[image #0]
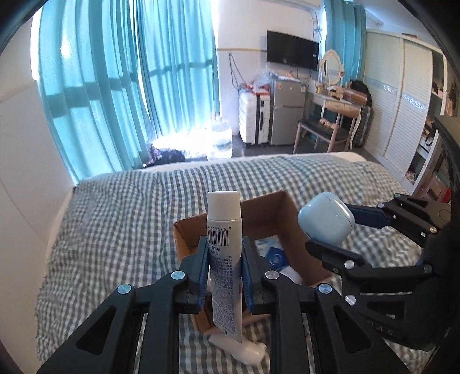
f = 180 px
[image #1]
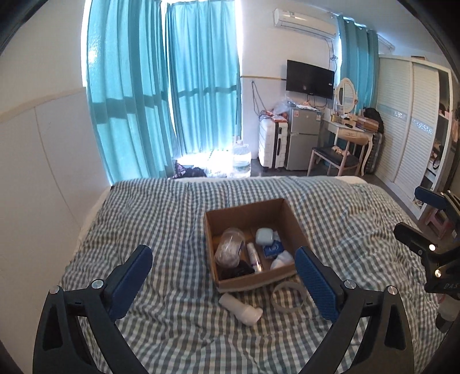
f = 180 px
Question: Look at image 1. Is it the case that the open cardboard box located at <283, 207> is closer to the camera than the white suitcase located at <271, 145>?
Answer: Yep.

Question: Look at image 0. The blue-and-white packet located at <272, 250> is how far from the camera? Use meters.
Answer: Depth: 0.328 m.

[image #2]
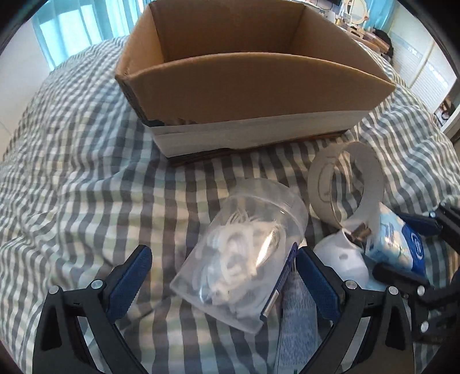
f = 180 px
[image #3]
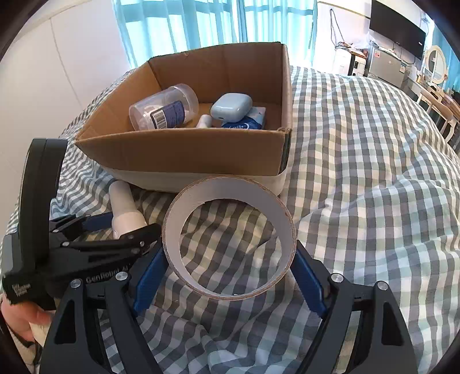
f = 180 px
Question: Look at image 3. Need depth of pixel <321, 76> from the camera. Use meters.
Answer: 0.257 m.

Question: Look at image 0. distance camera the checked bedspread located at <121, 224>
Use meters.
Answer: Maybe 0.399 m.

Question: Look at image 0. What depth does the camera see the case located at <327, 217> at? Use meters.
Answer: Looks like 0.128 m.

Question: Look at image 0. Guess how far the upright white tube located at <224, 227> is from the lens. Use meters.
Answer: The depth is 0.096 m.

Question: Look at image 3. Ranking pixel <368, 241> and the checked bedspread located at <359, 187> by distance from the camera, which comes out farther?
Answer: The checked bedspread located at <359, 187>, I'd say.

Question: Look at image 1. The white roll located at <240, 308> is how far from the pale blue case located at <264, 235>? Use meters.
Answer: Around 0.196 m.

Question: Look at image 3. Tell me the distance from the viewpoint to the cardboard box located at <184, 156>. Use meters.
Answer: Looks like 0.120 m.

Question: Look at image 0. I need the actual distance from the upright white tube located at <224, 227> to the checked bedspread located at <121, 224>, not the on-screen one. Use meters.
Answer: Close to 0.405 m.

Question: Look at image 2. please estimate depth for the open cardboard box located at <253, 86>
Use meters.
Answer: About 0.078 m.

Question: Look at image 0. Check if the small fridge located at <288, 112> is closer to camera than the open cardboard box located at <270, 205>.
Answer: Nope.

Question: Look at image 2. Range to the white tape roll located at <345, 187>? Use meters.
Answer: Approximately 0.155 m.

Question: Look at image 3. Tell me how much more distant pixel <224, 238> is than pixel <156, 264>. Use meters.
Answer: Just about 0.085 m.

